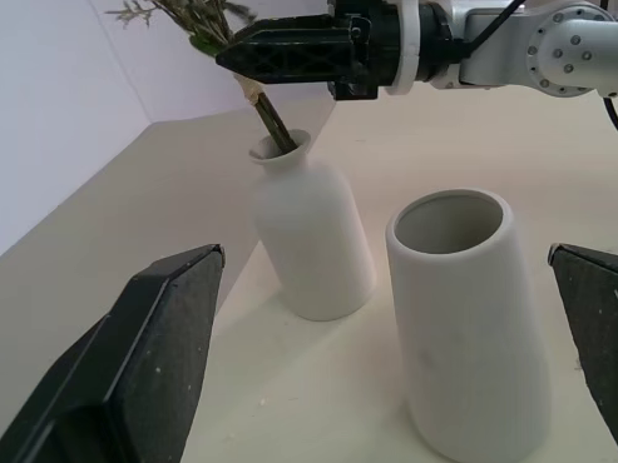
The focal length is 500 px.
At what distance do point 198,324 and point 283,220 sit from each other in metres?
0.246

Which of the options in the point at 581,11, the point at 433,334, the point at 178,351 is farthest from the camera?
the point at 581,11

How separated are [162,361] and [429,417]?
0.211m

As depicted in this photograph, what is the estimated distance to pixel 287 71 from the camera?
28.1cm

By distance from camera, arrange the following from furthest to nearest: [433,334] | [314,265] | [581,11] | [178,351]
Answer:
[314,265] → [581,11] → [433,334] → [178,351]

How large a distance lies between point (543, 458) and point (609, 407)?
0.678 feet

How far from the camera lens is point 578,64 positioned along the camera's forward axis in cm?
28.3

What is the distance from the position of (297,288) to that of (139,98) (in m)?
0.683

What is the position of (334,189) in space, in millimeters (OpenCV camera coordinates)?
(18, -29, 340)

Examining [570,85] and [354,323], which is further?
[354,323]

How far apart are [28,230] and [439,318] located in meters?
0.656

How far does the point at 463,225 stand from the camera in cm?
23.5

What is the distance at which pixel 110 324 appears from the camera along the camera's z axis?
7.0 cm

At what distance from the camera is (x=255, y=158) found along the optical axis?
1.080ft

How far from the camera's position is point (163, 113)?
0.962 metres

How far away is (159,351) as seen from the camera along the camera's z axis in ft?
0.234

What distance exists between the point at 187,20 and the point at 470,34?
166 mm

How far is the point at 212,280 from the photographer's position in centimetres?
9.9

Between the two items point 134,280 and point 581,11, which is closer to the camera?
point 134,280

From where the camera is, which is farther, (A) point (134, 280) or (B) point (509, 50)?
(B) point (509, 50)

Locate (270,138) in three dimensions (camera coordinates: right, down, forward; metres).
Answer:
(-0.026, -0.065, 0.344)

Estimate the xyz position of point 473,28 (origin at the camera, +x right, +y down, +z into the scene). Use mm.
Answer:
(99, -124, 291)

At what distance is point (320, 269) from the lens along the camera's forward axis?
0.354m
